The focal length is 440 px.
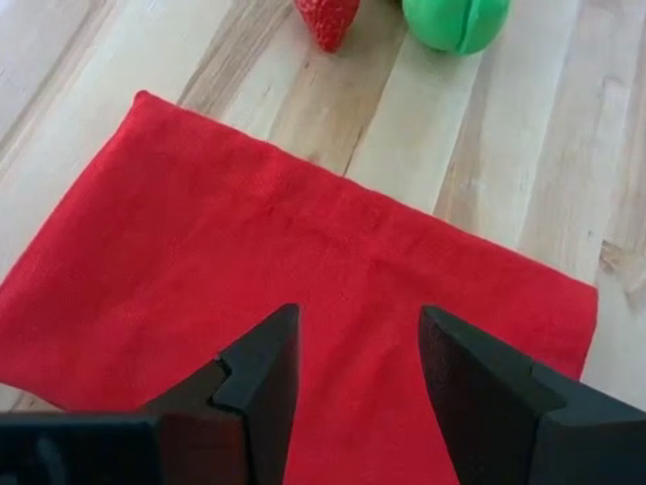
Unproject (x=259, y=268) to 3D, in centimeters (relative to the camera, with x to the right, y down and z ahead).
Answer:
(-2.8, 1.2, 19.1)

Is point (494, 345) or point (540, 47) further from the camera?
point (540, 47)

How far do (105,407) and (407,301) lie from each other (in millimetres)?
132

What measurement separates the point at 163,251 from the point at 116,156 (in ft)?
0.145

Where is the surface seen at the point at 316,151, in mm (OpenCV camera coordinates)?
(-3, -45, 218)

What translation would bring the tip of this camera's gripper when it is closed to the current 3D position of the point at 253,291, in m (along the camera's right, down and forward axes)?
(-0.040, 0.001, 0.079)

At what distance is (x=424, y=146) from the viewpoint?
23.0 cm

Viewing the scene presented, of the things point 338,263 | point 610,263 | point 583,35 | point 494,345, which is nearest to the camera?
point 494,345

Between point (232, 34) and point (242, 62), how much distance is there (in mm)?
17

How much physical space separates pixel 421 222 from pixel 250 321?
9.3 centimetres

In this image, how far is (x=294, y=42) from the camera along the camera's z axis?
232mm

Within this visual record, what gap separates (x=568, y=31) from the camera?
0.270 meters

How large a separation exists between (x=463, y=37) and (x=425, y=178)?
7.4cm

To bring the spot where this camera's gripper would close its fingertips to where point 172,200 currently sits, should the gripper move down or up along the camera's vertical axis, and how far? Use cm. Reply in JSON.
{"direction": "up", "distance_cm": 3.8}

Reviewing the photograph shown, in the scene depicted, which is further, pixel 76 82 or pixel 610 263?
pixel 610 263

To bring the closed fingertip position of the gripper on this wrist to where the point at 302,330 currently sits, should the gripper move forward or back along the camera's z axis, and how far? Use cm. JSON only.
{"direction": "forward", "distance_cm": 7.9}

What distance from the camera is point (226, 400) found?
6.0cm

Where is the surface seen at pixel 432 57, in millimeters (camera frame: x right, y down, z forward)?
(62, -104, 245)

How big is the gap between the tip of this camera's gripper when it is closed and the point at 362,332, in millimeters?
86

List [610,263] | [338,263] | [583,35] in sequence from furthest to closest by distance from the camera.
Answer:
[583,35] → [610,263] → [338,263]

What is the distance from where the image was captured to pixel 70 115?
0.661 ft

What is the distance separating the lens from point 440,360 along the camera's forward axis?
90mm

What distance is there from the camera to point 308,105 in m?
0.224

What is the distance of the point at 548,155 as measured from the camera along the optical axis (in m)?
0.245

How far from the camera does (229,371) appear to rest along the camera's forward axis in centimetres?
7.0

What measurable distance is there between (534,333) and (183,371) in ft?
0.527

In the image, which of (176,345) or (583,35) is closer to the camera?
(176,345)
